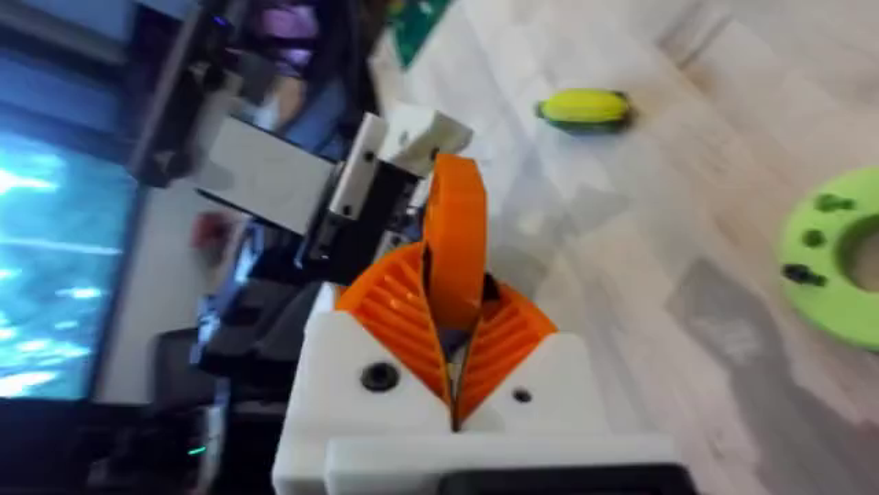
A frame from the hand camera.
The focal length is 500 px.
Q1. From this photo, how wide is the vegetable, in centimetres? Round it.
A1. About 4 centimeters.

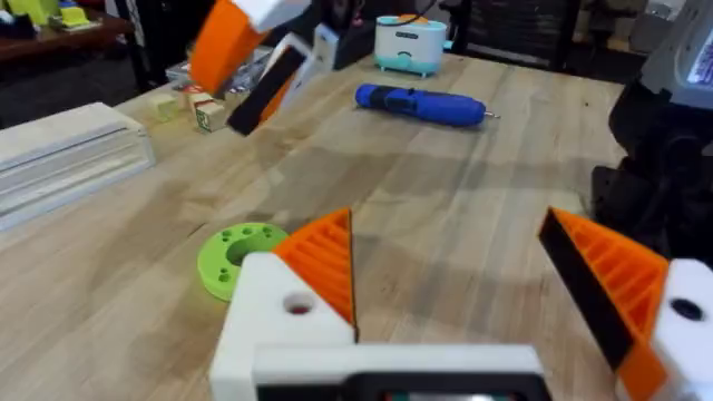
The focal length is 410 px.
Q2. From this photo, how wide is the screwdriver, in centimetres? Round it.
A2. About 4 centimeters.

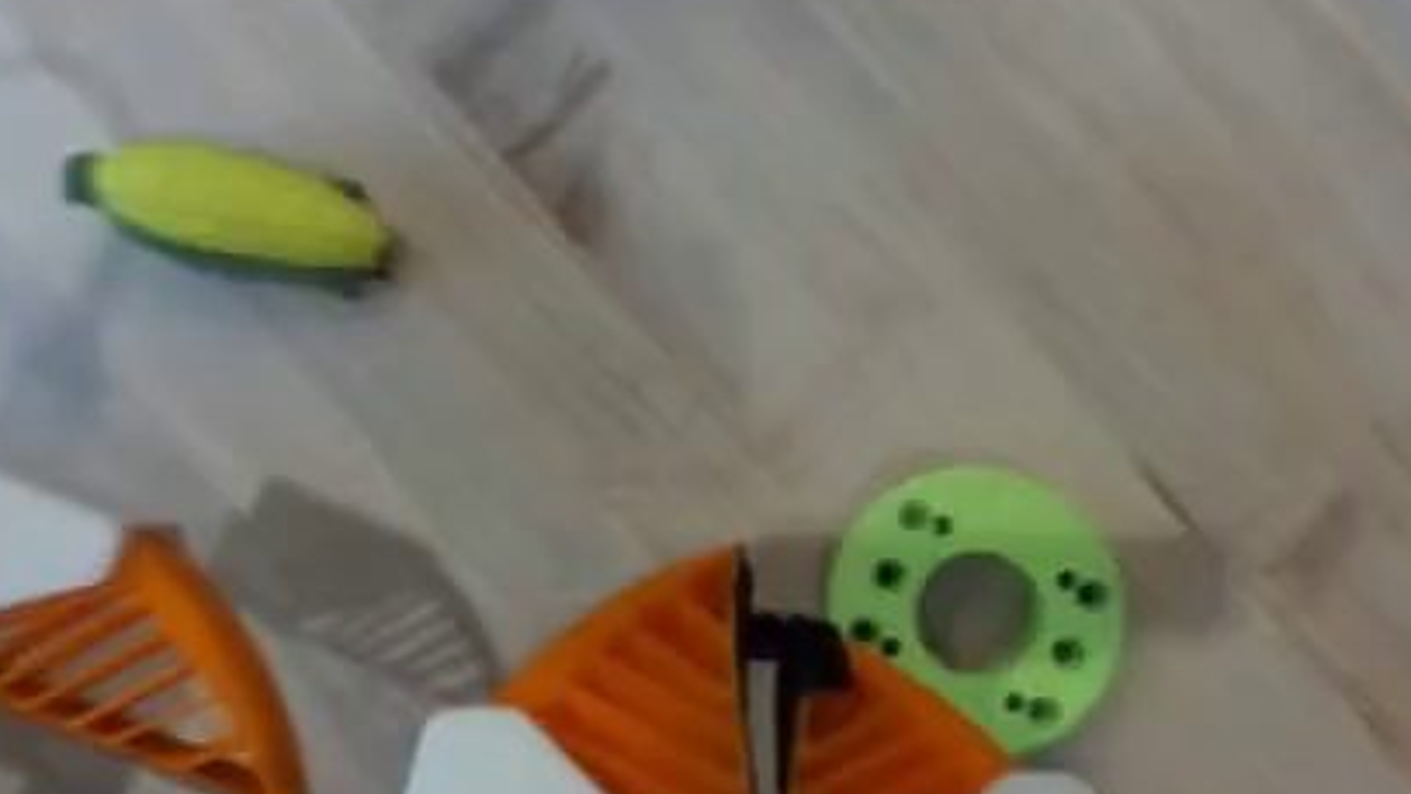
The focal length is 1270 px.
Q3. From this photo, how wide is the yellow vegetable, in centimetres? Round it.
A3. About 4 centimeters.

